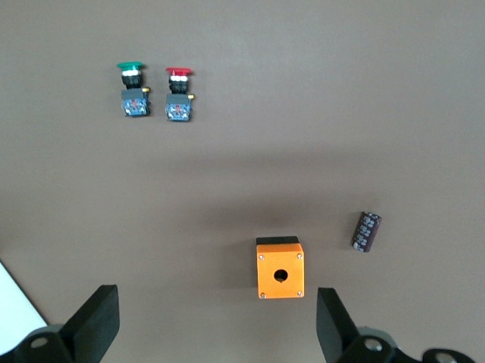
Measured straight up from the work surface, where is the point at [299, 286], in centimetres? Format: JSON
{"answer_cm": 6}
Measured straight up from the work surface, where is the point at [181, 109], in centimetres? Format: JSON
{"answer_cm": 3}
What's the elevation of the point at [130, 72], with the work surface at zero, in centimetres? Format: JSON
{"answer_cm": 3}
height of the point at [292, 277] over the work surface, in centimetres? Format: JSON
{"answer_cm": 6}
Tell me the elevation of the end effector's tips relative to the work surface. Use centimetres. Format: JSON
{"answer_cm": 39}
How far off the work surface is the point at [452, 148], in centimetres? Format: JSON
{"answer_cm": 0}
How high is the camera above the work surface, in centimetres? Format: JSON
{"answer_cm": 54}
